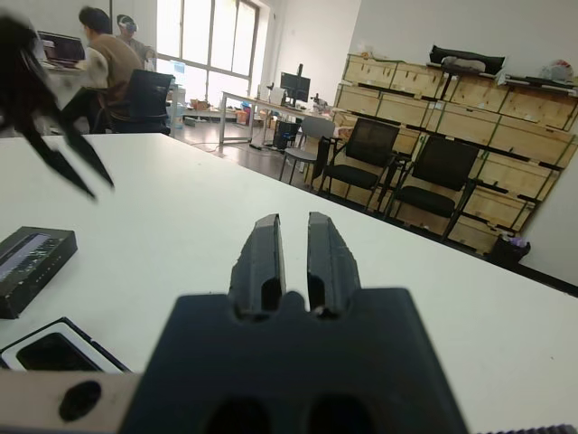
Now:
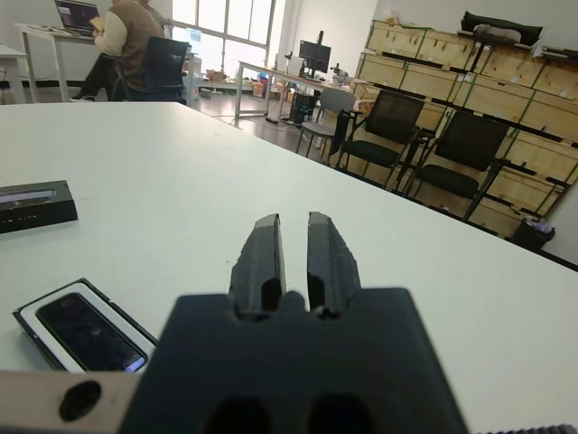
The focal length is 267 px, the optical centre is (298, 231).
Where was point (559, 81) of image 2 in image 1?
[523, 106]
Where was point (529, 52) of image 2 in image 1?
[494, 81]
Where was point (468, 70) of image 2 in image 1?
[438, 98]
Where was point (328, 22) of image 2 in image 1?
[307, 55]
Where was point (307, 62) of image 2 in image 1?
[288, 92]
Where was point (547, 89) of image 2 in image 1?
[512, 113]
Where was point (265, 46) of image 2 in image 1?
[248, 77]
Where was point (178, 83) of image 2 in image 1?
[162, 113]
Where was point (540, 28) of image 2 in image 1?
[502, 58]
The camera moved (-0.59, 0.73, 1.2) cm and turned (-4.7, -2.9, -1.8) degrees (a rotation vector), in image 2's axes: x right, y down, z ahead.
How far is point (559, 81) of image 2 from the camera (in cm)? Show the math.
Match in image 1: (523, 106)
Lens distortion: too large to triangulate
Estimated depth ≈ 213.4 cm
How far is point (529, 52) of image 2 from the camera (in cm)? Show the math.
Match in image 1: (494, 81)
Lens distortion: too large to triangulate
Estimated depth ≈ 221.0 cm
